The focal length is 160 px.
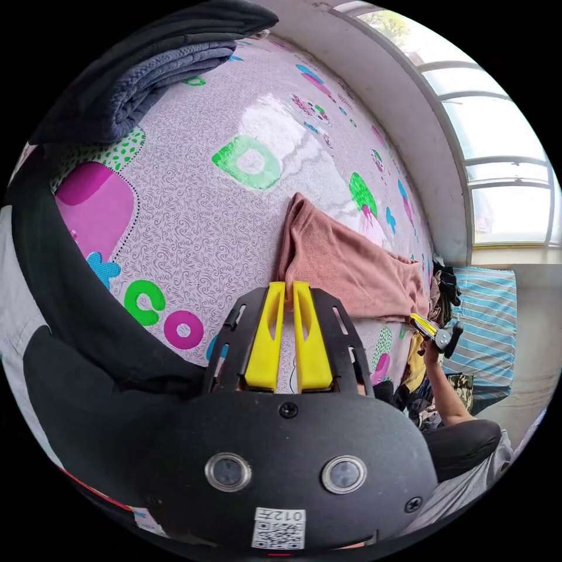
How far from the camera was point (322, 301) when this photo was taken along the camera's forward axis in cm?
10.3

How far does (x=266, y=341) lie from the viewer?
0.259 feet

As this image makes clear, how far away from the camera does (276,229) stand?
202mm

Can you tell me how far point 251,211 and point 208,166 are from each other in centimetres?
7.7

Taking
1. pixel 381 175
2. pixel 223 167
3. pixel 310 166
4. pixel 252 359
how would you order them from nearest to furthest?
pixel 252 359 → pixel 223 167 → pixel 310 166 → pixel 381 175

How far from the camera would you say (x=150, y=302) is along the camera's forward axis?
124 mm

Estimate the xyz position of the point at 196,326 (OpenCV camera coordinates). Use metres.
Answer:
(-0.085, 0.042, 0.146)

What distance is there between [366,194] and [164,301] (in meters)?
0.467

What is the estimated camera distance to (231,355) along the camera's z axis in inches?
2.76

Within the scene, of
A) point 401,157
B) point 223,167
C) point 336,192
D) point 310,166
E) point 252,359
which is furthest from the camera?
point 401,157

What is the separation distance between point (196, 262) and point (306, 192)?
0.189 meters

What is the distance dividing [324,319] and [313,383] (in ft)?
0.122

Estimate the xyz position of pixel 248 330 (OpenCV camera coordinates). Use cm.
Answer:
(-1.8, 2.4, 8.2)

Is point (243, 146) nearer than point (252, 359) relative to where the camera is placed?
No

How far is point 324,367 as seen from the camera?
6.6 cm

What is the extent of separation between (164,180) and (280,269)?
0.165 meters

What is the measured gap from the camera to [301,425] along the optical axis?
1.64 inches

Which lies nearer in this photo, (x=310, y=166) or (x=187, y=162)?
(x=187, y=162)

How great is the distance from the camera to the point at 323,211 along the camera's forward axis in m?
0.252

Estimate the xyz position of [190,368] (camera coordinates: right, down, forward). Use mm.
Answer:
(-73, 67, 109)

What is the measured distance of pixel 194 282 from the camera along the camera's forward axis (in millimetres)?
147

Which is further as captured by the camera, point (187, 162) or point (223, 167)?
point (223, 167)

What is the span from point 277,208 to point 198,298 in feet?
0.476
